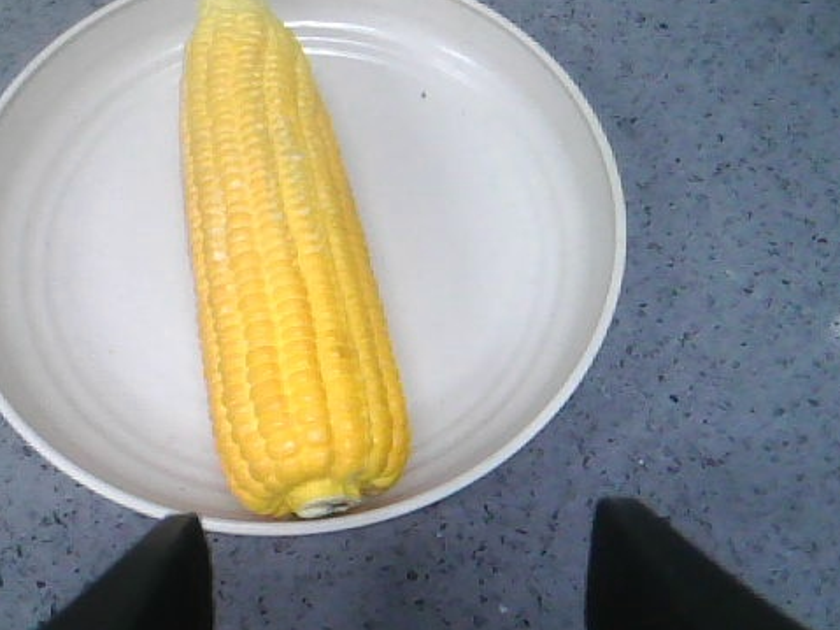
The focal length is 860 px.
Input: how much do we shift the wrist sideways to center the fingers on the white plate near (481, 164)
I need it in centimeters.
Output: Right by 3.0 centimeters
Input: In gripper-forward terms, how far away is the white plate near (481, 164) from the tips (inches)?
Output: About 7.3 inches
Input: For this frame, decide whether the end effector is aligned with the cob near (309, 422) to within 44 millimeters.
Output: Yes
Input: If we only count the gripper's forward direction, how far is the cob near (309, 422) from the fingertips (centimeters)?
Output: About 7.7 centimeters
